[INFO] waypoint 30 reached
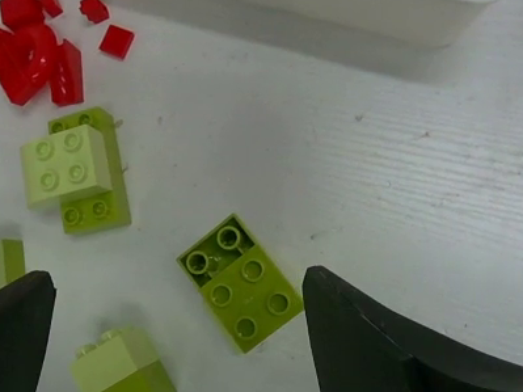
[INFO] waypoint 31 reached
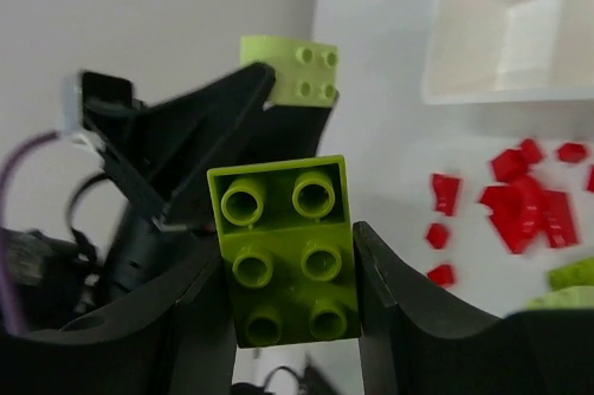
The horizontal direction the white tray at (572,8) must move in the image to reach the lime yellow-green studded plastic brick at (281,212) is left.
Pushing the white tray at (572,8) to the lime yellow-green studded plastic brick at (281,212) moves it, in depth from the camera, closer
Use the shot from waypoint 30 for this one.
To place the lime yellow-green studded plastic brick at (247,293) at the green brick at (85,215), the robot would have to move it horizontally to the left in the image.
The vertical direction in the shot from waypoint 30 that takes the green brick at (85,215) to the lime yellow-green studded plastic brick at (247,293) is down.
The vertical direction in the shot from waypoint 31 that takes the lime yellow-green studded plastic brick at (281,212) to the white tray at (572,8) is up.
